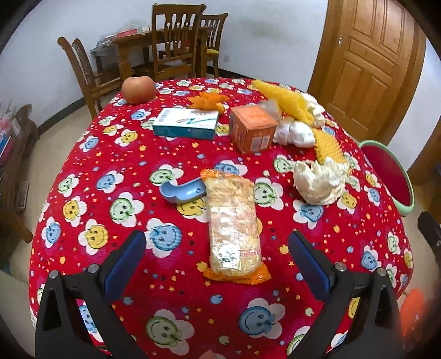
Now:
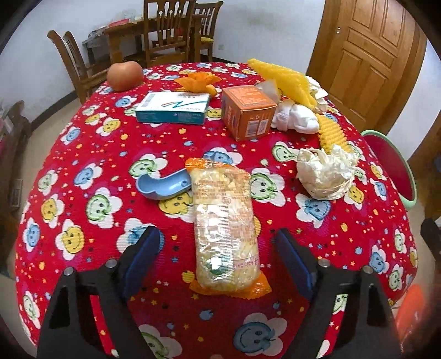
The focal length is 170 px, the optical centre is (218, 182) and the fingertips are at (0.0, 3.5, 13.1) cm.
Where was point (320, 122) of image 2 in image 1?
[316, 136]
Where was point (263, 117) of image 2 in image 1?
[266, 134]
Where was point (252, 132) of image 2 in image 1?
[256, 147]
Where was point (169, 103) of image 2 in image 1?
[182, 119]
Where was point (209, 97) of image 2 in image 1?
[218, 114]
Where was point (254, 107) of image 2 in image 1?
[257, 126]
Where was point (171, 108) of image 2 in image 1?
[185, 124]
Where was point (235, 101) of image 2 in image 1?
[241, 120]
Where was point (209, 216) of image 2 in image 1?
[221, 215]
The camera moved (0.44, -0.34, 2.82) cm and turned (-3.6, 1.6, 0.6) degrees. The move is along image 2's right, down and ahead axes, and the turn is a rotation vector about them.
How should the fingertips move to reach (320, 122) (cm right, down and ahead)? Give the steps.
In image 1: (316, 136)
Lens distortion: too large to triangulate
Depth by eye ≈ 18.0 cm
Right of the camera ≈ 13.1 cm
Down from the camera ≈ -7.8 cm
From the fingertips = (right, down, depth) − fingertips = (13.1, -7.8, 18.0) − (0.0, 3.5, 13.1) = (13.1, -11.3, 4.9) cm
Between the fingers? no
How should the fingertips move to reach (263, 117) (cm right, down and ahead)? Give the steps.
In image 1: (266, 134)
Lens distortion: small
Without the rotation = (266, 134) rotated by (3.6, -1.6, -0.6) degrees = (261, 122)
Disparity in y = 122 − 117 = 5 px, too small to triangulate
Depth by eye ≈ 16.1 cm
Right of the camera ≈ 4.7 cm
Down from the camera ≈ -6.7 cm
From the fingertips = (right, down, depth) − fingertips = (4.7, -6.7, 16.1) − (0.0, 3.5, 13.1) = (4.7, -10.2, 3.0) cm
Between the fingers? no
